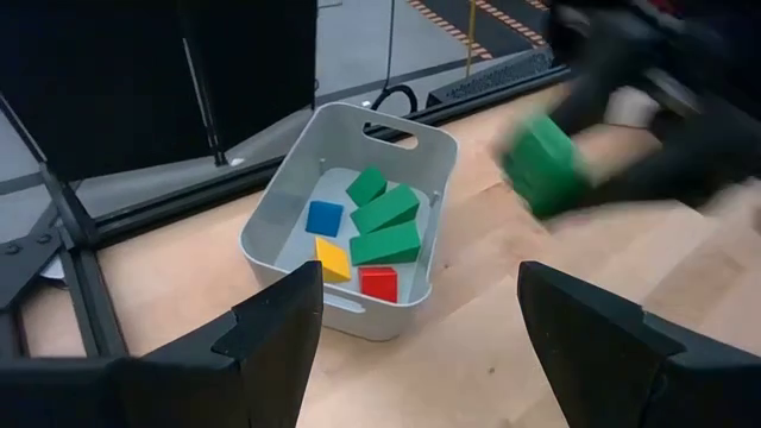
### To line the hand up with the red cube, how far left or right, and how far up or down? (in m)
The move is 0.015 metres left and 0.114 metres down.

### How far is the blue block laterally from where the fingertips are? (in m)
Close to 0.069 metres left.

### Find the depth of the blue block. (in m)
0.374 metres.

